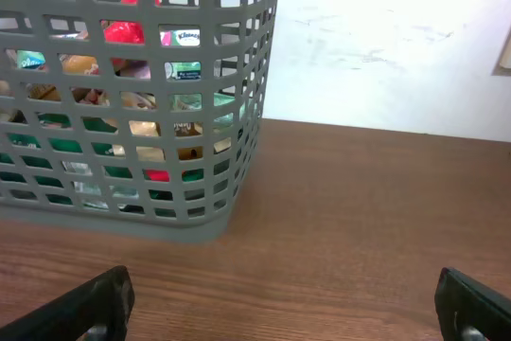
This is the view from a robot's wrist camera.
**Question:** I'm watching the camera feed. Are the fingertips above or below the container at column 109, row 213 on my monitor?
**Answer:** Below.

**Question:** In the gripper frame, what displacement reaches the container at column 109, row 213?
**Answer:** Left 17.6 cm, down 9.5 cm and forward 18.5 cm.

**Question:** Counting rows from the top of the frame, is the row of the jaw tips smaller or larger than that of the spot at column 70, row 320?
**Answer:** Smaller.

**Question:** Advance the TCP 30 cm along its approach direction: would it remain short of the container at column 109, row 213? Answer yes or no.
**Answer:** No.

